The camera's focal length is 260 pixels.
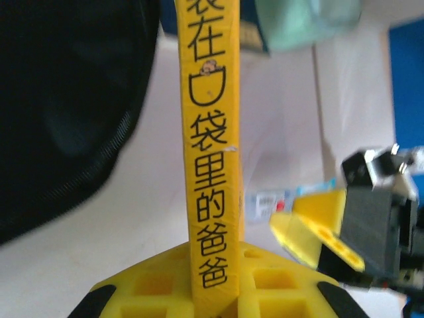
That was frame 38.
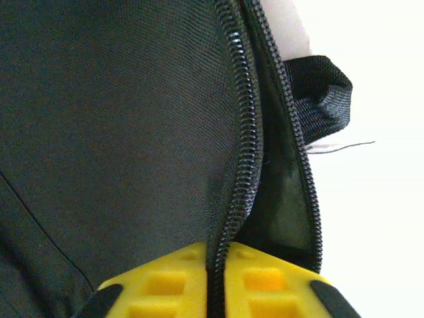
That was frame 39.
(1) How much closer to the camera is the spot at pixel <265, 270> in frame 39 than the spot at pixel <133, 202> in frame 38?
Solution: 16.3 cm
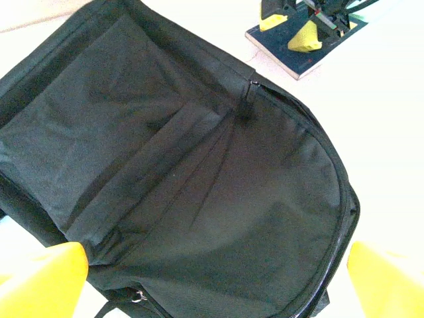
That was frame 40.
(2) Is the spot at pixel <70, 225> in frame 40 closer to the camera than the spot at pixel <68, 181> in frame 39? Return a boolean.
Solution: false
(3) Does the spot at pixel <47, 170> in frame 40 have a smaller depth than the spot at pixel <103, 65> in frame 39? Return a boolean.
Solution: false
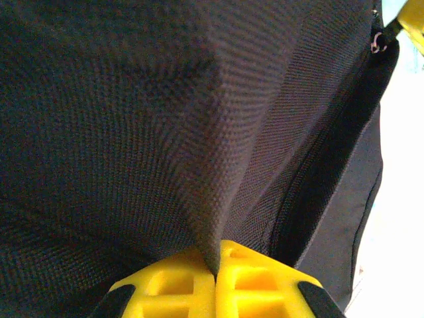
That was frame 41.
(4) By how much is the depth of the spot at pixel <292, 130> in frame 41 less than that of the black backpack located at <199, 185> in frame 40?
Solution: 16.5 cm
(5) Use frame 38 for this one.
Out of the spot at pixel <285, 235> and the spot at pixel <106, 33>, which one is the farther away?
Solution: the spot at pixel <285, 235>
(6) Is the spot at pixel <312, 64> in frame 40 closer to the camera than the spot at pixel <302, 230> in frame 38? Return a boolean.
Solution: false
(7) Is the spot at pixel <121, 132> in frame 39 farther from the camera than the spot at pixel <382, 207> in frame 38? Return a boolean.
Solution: false
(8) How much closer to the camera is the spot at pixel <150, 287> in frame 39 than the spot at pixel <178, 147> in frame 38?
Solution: 20.6 cm
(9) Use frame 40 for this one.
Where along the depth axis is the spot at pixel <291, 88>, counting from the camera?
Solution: 41.9 cm
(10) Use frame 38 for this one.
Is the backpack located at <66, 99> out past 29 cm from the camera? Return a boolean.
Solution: false
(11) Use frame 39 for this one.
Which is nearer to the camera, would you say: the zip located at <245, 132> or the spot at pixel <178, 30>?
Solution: the zip located at <245, 132>
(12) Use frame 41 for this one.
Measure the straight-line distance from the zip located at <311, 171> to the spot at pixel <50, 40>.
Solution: 14.0 cm
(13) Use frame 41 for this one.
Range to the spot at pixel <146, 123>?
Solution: 6.1 cm
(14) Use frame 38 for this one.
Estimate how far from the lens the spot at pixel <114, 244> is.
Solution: 22.0 cm
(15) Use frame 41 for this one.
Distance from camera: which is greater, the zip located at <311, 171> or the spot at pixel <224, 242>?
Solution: the zip located at <311, 171>
